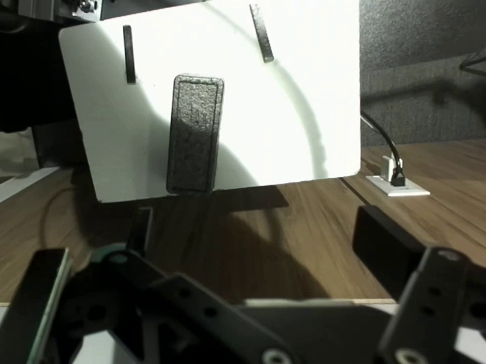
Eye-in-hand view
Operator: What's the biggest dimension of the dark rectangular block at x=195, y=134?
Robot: 12.2 centimeters
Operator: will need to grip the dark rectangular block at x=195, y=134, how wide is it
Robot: 5.2 centimeters
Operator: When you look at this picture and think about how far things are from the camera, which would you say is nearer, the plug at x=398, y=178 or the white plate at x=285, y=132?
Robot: the white plate
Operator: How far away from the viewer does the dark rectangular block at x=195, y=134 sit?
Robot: 39.0 centimeters
